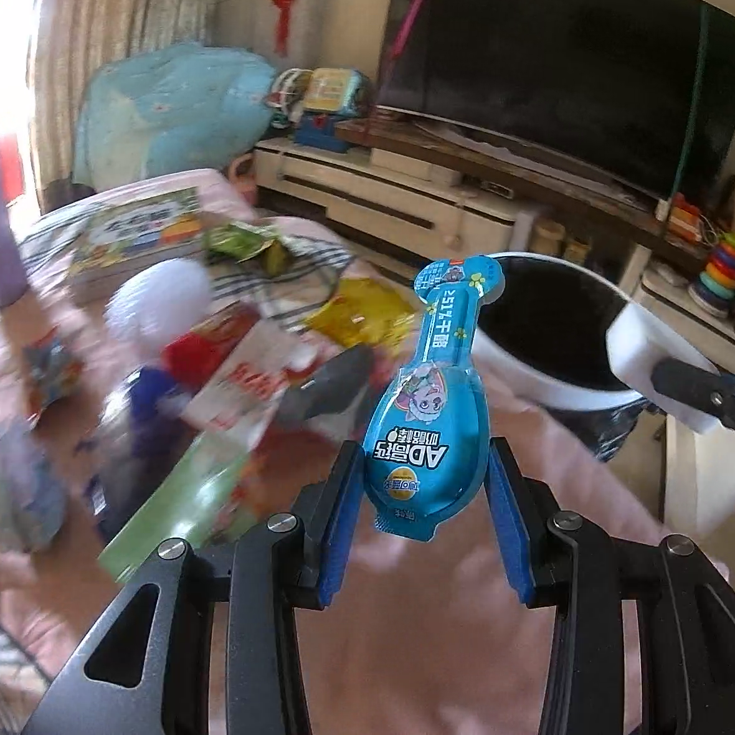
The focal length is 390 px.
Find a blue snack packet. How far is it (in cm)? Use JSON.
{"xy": [427, 432], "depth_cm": 11.0}
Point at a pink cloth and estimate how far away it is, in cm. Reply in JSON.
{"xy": [427, 640], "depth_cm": 15.3}
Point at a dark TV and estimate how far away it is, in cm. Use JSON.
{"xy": [604, 66], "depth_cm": 83.3}
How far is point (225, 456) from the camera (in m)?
0.16
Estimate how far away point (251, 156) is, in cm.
142.1
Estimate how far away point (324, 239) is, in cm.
40.8
